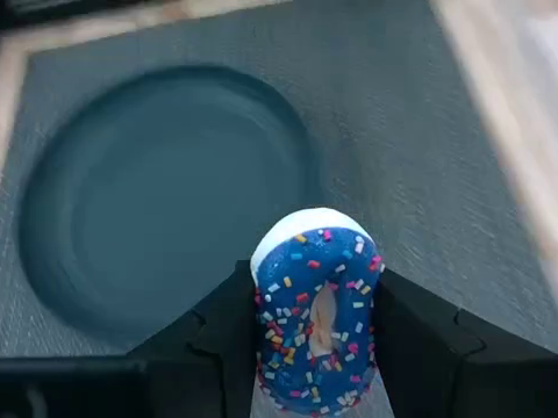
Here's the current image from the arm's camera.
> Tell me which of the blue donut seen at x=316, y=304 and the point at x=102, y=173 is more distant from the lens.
the point at x=102, y=173
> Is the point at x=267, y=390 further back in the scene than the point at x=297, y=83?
no
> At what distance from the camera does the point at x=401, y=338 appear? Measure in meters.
approx. 0.080 m
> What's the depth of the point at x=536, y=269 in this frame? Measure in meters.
approx. 0.206 m
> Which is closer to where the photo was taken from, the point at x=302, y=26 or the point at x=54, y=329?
the point at x=54, y=329
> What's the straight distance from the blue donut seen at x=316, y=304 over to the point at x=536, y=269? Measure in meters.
approx. 0.175 m
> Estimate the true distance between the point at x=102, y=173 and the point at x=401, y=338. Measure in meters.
approx. 0.234 m
